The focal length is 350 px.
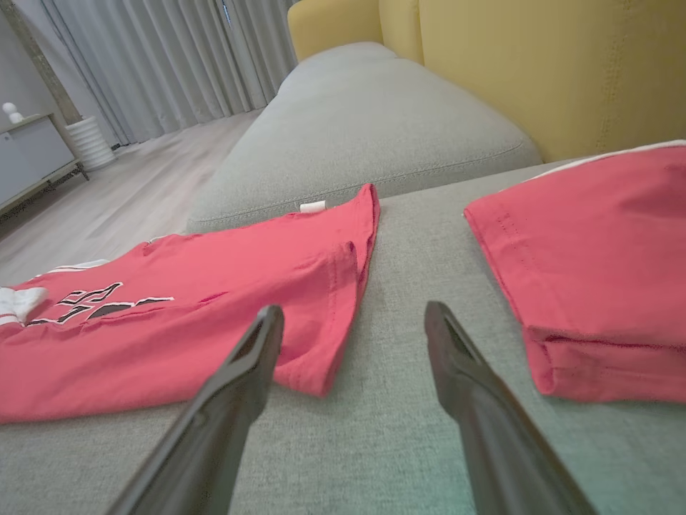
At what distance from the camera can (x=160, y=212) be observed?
5.410ft

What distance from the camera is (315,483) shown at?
0.131m

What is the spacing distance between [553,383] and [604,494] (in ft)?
0.133

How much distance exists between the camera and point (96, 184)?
8.138 ft

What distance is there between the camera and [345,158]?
0.538 metres

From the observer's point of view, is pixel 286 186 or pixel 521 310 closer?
pixel 521 310

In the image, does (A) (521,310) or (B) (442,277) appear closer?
(A) (521,310)

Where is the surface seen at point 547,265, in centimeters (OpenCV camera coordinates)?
(9.9, 0.4, 16.9)

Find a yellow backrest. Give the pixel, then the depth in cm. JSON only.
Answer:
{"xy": [607, 65], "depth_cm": 40.4}

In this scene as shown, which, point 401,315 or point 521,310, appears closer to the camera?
point 521,310

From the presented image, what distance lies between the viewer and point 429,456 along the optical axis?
0.130 meters

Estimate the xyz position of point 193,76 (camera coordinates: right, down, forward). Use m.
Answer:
(-1.334, -1.610, 3.266)

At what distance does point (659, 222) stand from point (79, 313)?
0.379m

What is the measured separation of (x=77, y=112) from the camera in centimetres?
282.2

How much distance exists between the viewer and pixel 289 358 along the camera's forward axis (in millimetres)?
175

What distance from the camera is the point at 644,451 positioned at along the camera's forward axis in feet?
0.380

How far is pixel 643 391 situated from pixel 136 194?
229.1 centimetres

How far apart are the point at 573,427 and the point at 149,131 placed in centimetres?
406.8
